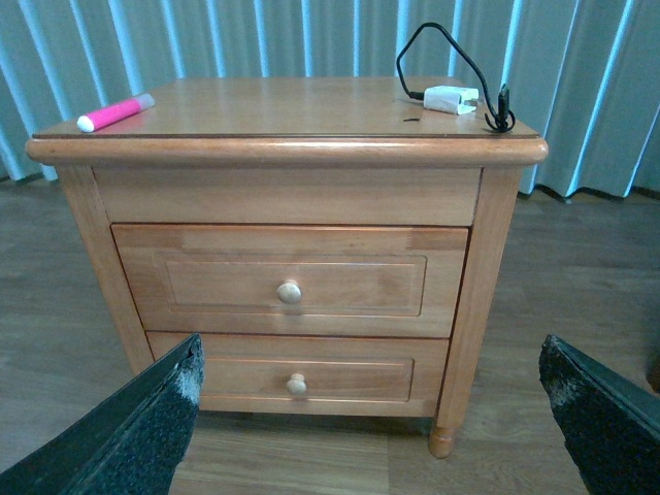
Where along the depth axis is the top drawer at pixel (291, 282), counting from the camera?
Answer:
about 44.9 cm
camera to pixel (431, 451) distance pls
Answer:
about 62.5 cm
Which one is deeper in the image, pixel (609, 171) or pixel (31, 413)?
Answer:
pixel (609, 171)
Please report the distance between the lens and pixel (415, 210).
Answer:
about 40.2 cm
